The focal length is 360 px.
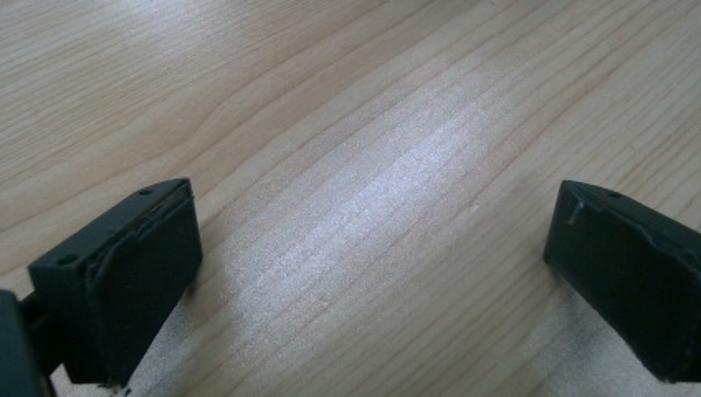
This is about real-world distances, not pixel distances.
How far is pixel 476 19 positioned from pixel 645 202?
0.09m

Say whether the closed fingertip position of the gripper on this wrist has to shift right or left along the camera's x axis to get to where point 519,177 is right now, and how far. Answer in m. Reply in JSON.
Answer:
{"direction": "right", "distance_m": 0.041}

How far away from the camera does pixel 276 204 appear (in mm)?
103

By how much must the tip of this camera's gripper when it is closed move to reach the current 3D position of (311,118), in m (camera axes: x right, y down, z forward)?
(-0.022, -0.028, 0.003)

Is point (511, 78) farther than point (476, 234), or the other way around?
point (511, 78)

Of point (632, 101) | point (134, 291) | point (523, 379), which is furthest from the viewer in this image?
point (632, 101)

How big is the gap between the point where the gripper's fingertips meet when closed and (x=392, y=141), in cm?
2.0

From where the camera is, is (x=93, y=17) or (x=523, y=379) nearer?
(x=523, y=379)

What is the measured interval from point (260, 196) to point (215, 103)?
0.04 meters

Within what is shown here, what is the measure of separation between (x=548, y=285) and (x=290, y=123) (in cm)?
8.8

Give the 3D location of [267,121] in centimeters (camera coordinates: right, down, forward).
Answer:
(-2.7, -2.5, 11.4)

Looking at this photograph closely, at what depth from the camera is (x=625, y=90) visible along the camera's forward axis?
12.3cm

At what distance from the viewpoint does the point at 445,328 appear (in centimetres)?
9.1

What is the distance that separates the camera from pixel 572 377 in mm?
87

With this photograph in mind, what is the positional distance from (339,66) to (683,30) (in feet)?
0.43

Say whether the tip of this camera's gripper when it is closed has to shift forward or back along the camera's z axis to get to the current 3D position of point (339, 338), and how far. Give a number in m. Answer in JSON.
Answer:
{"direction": "back", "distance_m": 0.022}

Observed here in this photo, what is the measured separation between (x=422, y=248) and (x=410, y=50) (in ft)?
0.24

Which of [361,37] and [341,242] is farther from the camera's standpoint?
[361,37]

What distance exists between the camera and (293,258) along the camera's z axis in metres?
0.10

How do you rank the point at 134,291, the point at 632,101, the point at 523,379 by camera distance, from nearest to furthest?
the point at 134,291 < the point at 523,379 < the point at 632,101

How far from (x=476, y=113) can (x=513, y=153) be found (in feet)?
0.06

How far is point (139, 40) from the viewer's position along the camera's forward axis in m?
0.13

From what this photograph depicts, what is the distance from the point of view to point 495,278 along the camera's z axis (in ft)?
0.32

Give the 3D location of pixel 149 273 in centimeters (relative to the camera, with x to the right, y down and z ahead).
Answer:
(-3.8, 1.4, 6.7)

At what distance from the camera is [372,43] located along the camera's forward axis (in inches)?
5.04

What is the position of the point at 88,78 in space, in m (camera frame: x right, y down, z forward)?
(-0.088, -0.040, 0.119)

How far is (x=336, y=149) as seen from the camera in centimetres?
11.1
